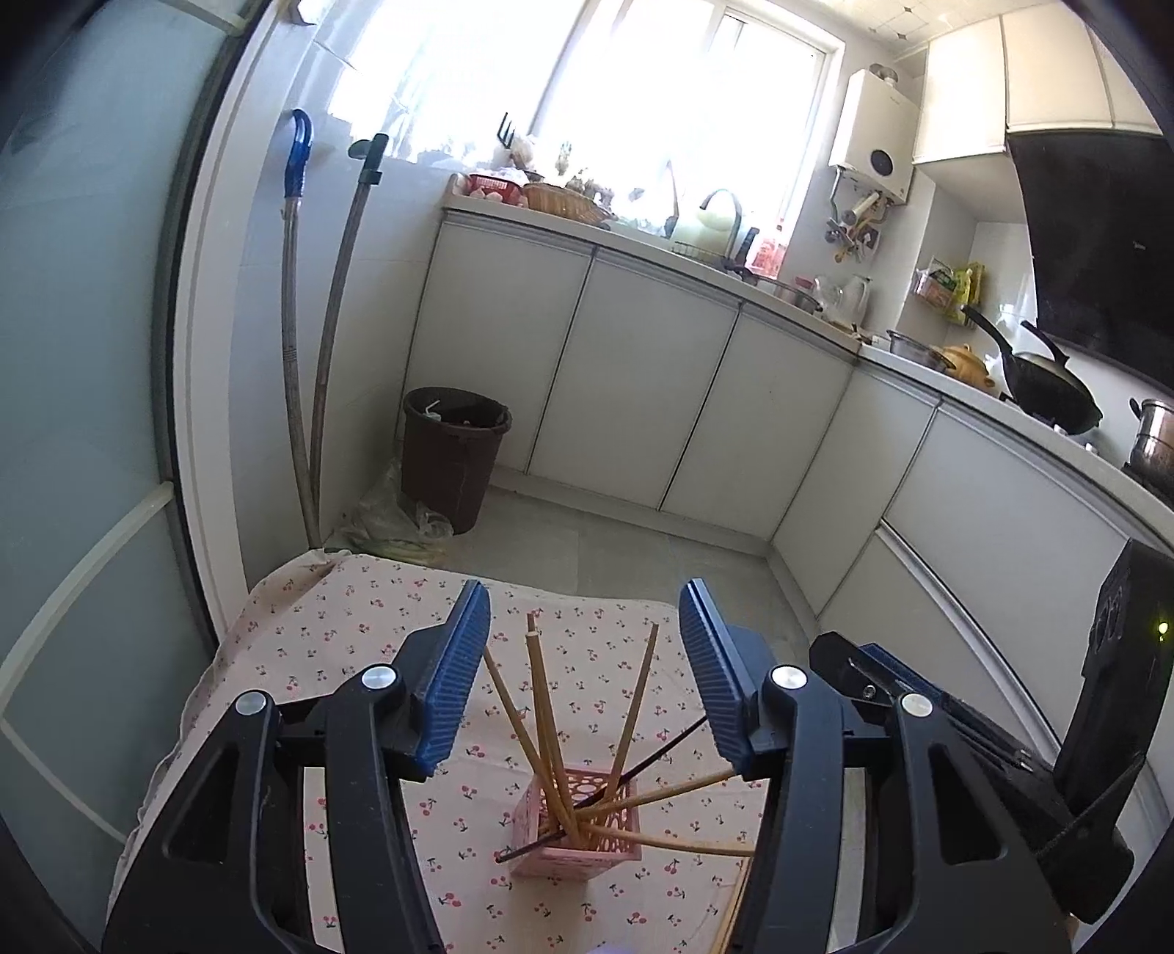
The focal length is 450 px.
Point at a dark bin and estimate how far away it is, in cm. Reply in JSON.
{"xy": [450, 455], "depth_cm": 93.7}
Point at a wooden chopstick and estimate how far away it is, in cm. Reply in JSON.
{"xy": [596, 829], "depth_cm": 24.2}
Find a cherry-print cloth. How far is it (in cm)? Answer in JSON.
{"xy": [323, 617], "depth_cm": 42.6}
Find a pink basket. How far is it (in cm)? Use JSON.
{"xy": [556, 859], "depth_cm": 22.2}
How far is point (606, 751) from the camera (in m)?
0.392
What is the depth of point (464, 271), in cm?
102.5
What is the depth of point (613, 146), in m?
1.409
